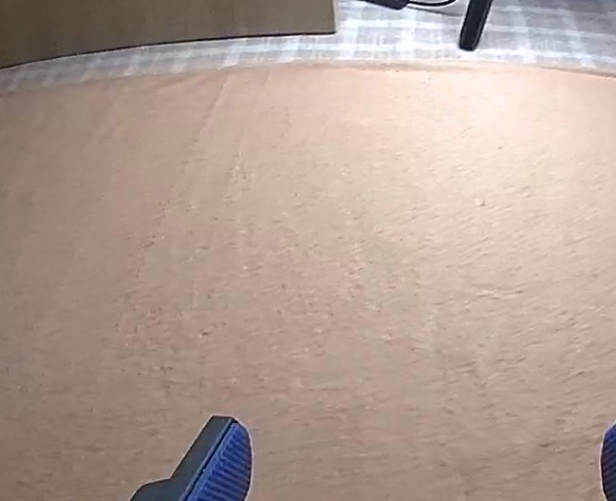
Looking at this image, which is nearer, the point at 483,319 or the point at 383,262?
the point at 483,319

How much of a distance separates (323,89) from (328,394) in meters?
0.24

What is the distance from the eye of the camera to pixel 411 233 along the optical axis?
12.84 inches

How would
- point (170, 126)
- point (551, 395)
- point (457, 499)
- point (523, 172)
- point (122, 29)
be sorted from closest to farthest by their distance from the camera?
point (457, 499)
point (551, 395)
point (523, 172)
point (170, 126)
point (122, 29)

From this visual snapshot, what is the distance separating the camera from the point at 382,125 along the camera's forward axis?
39.1 centimetres

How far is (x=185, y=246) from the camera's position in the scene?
347 mm

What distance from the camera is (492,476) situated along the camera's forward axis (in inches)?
9.15

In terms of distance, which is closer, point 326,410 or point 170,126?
point 326,410

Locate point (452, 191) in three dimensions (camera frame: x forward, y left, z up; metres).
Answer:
(0.342, -0.086, 0.036)

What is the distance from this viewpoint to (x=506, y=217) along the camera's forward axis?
0.32m

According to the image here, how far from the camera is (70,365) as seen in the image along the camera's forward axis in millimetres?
306

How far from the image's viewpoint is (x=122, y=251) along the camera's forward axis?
35.3 centimetres

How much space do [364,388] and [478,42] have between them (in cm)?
31.9

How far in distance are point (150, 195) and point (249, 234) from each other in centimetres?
8.4

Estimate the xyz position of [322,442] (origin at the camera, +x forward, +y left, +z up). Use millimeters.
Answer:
(257, -5, -87)

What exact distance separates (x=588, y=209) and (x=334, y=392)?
184 mm

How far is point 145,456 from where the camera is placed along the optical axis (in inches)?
10.46

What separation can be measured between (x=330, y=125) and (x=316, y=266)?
0.12 m

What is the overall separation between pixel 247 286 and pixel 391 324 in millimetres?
83

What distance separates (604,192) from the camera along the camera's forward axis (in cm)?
32.5

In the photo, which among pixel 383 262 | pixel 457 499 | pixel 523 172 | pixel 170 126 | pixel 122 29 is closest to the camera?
pixel 457 499

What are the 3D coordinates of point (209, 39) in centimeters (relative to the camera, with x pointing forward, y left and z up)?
(50.9, 9.6, 19.0)

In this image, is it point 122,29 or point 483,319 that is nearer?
point 483,319
